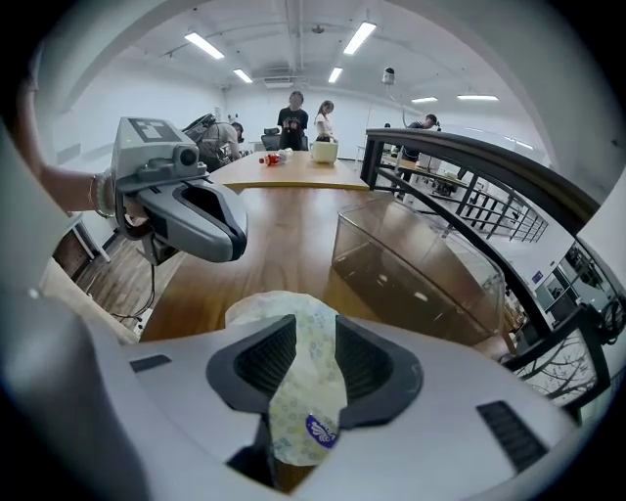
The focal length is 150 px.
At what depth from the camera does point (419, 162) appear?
1.437 m

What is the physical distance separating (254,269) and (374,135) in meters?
0.994

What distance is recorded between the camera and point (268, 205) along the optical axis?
40.0cm

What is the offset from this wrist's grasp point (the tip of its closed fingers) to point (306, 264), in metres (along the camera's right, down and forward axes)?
(-0.006, -0.025, 0.135)

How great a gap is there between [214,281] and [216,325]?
0.073 metres

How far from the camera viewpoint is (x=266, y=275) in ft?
0.717

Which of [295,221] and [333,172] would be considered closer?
[295,221]

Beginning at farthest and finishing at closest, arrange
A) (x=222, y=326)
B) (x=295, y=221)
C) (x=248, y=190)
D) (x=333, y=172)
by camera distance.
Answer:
1. (x=333, y=172)
2. (x=248, y=190)
3. (x=295, y=221)
4. (x=222, y=326)

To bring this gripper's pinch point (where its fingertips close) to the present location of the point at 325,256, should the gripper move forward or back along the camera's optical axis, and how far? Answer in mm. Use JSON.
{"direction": "forward", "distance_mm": 153}

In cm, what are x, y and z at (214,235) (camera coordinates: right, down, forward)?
(-6.9, -0.8, 9.1)

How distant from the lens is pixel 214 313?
0.163 metres

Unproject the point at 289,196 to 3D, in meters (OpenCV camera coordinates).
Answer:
(-0.083, -0.166, 0.462)

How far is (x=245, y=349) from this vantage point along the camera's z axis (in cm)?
6.1

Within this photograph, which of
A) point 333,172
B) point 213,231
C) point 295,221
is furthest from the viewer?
point 333,172

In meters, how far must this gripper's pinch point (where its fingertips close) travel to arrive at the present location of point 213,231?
0.092

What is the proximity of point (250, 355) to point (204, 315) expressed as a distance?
0.151m

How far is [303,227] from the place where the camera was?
0.326 m

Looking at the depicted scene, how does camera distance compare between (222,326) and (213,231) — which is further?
(222,326)

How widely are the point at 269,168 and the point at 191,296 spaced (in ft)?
2.378

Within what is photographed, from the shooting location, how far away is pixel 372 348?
0.215ft

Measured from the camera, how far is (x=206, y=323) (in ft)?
0.496

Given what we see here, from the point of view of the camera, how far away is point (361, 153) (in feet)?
13.793

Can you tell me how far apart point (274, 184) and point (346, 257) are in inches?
18.25

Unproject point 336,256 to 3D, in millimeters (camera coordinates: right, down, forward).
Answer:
(34, 14, 221)

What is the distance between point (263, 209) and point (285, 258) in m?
0.200

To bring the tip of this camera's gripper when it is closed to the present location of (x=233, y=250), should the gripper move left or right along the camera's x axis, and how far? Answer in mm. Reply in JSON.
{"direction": "left", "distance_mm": 52}

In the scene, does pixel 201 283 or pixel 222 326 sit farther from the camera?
pixel 201 283
